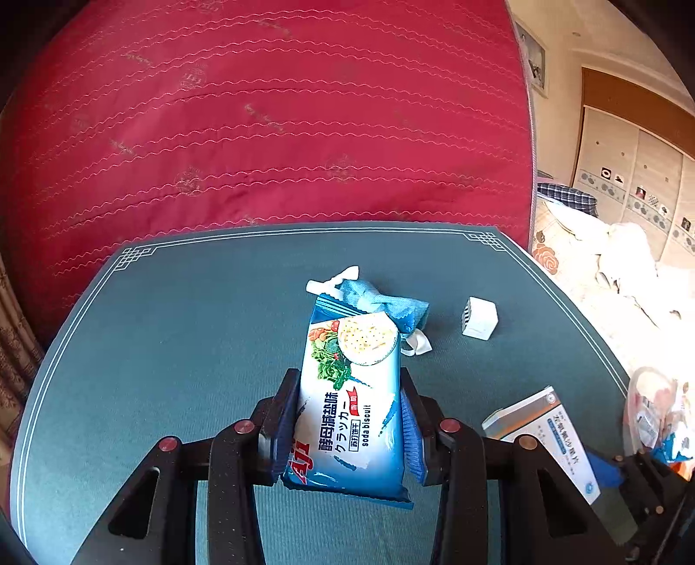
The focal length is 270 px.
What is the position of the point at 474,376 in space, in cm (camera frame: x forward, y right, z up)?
(22.6, 11.8, -6.5)

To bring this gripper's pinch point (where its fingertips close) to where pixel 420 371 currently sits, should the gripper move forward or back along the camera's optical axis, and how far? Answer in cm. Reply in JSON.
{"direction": "forward", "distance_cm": 9.9}

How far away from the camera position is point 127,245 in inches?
14.72

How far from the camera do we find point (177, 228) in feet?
1.529

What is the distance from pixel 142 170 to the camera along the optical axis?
36.9 centimetres

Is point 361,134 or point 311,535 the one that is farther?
point 361,134

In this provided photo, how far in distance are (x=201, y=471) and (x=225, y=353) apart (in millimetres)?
176

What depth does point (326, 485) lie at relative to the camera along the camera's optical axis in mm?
80

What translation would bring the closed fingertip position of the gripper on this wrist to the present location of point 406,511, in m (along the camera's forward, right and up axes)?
(0.006, 0.038, -0.100)

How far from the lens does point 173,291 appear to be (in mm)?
287

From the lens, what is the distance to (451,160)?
54.8cm

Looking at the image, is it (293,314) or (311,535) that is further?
(293,314)

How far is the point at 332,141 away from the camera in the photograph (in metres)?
0.478

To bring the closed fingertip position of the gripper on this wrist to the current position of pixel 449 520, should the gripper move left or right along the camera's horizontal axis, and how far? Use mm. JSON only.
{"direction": "right", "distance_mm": 23}

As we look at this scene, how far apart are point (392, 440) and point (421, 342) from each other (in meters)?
0.149

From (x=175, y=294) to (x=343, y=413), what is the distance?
0.945 ft

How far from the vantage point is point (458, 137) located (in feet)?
1.737

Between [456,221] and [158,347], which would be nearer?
[158,347]

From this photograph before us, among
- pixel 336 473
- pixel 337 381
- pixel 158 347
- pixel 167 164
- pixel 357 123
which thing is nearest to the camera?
pixel 336 473

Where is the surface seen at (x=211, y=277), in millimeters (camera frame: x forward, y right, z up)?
(314, -178, 38)

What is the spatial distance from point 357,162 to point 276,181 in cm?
17.3

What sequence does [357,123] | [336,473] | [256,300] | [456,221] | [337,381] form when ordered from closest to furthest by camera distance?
1. [336,473]
2. [337,381]
3. [256,300]
4. [357,123]
5. [456,221]

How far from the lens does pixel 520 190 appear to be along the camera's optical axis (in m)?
0.635

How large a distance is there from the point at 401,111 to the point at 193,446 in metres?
0.657

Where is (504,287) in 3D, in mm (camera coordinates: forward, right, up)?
(342, 224, 27)

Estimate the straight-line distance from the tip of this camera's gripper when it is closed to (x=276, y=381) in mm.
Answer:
105

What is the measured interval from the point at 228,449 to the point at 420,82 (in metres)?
0.723
